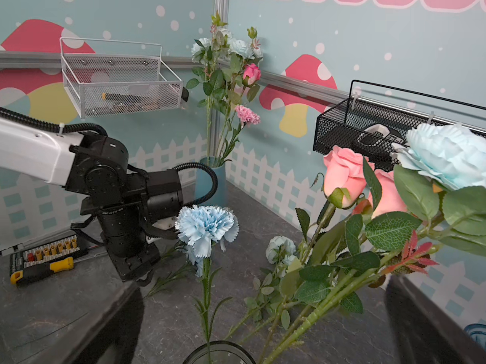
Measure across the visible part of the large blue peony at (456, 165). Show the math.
Real size ≈ 3.8 cm
Edges: (446, 187), (472, 133)
Apparent size = √((472 - 446)² + (187 - 133)²) = 60 px
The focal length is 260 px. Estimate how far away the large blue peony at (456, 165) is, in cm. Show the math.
Distance = focal length × real size / apparent size = 260 × 3.8 / 60 = 16.5 cm
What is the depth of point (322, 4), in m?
0.687
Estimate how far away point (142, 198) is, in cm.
39.0
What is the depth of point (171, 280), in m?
0.614
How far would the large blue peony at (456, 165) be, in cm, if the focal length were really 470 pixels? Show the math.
Distance = focal length × real size / apparent size = 470 × 3.8 / 60 = 29.8 cm
